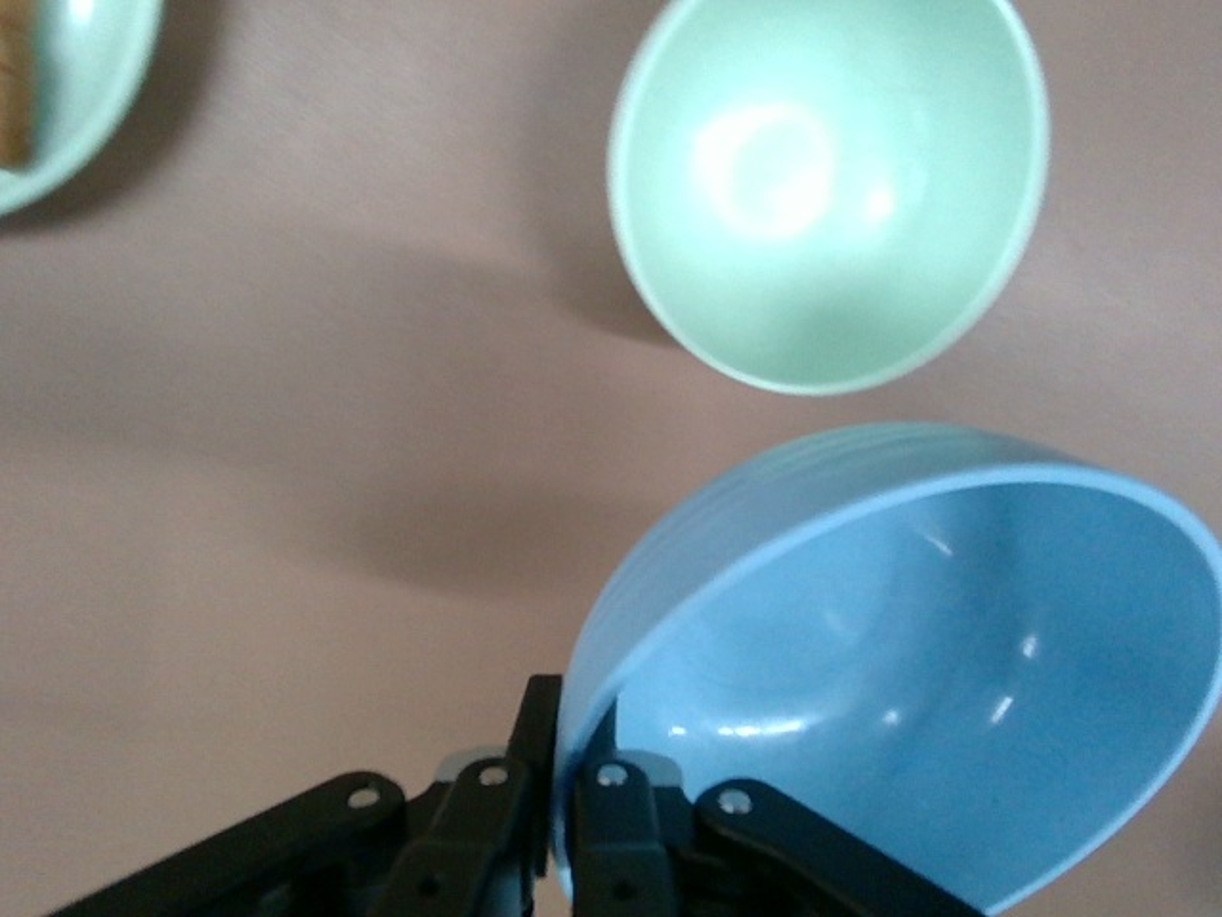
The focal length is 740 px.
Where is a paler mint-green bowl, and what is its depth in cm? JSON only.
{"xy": [831, 191], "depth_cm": 27.0}
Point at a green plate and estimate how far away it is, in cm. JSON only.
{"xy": [77, 94], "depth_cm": 23.9}
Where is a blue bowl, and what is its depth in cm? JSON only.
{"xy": [917, 671], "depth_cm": 19.4}
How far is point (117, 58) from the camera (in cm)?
23.0
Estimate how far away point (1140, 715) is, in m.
0.162
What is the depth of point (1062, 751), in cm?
17.5
